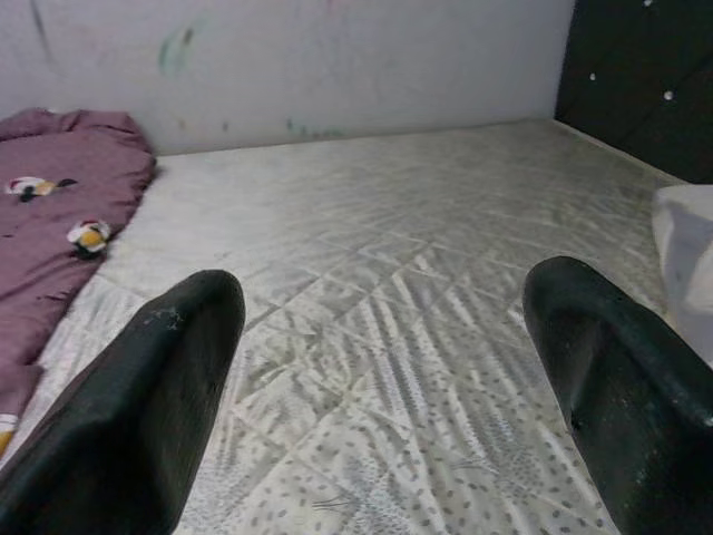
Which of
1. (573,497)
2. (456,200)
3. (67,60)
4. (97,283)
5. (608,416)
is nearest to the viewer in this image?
(608,416)

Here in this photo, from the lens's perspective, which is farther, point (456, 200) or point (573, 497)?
point (456, 200)

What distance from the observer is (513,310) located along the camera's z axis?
66.2cm

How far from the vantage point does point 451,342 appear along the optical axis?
611mm

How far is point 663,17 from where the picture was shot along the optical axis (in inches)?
38.89

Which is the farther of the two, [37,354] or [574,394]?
[37,354]

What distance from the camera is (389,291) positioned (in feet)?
2.329

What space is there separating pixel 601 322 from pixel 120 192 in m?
1.108

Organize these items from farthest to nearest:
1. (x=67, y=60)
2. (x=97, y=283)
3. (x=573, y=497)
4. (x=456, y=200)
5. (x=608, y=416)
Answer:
(x=67, y=60) > (x=456, y=200) > (x=97, y=283) > (x=573, y=497) > (x=608, y=416)

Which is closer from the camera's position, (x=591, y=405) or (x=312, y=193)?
(x=591, y=405)

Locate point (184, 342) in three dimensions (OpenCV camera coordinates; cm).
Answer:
(-2.8, 1.2, 7.2)

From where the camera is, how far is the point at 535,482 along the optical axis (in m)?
0.441

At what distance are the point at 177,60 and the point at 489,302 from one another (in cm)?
103.4

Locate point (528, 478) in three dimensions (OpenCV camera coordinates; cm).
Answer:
(16.8, 20.7, 44.4)

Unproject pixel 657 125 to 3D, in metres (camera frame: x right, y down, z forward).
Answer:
(0.692, -0.330, 1.038)

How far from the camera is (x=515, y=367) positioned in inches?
22.36

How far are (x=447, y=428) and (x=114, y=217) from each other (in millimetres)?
789

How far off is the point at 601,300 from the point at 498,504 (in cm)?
42.1

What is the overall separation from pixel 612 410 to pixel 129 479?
0.071m

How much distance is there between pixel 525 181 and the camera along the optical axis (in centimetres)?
103.5

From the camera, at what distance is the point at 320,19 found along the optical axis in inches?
46.82

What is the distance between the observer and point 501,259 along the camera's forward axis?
2.539ft

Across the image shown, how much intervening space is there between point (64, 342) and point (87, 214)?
356 millimetres
